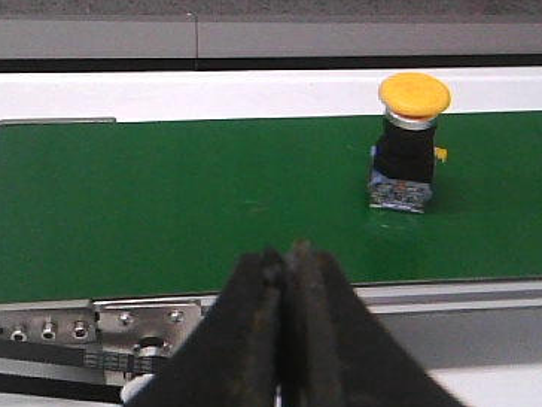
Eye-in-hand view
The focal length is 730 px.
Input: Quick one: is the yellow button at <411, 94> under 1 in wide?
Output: Nope
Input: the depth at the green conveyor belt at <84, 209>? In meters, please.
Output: Around 0.410 m
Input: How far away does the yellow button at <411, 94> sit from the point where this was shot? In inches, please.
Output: Around 15.1 in
